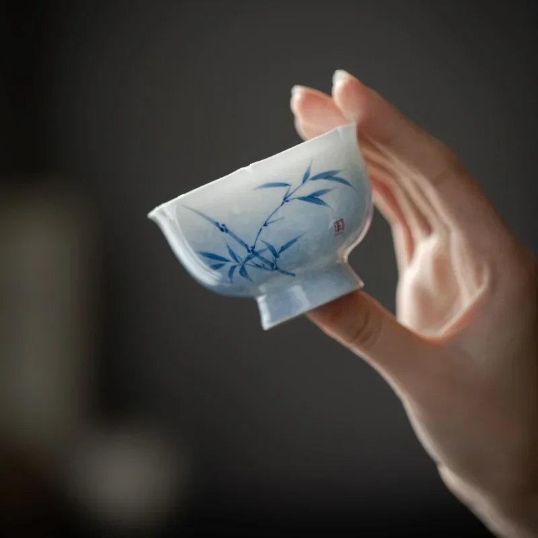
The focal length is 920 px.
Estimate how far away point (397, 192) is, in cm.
38.6
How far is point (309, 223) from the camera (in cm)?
28.4
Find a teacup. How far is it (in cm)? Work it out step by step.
Position in the image: (277, 226)
Opposite edges: (184, 265), (370, 188)
Size in pixels = sqrt((370 - 184)**2 + (265 - 188)**2) = 201 px
Physical size ~ 6.3 cm
Depth = focal length * physical size / size in pixels = 920 * 6.3 / 201 = 28.8 cm
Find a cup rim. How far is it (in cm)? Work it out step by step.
Position in the image: (250, 167)
Opposite edges: (147, 215), (353, 122)
Size in pixels = sqrt((353 - 147)**2 + (215 - 122)**2) = 226 px
Physical size ~ 7.1 cm
Depth = focal length * physical size / size in pixels = 920 * 7.1 / 226 = 28.9 cm
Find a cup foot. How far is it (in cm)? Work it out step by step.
Position in the image: (307, 294)
Opposite edges: (260, 314), (356, 274)
Size in pixels = sqrt((356 - 260)**2 + (314 - 274)**2) = 104 px
Physical size ~ 3.4 cm
Depth = focal length * physical size / size in pixels = 920 * 3.4 / 104 = 30.1 cm
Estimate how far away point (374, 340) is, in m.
0.31
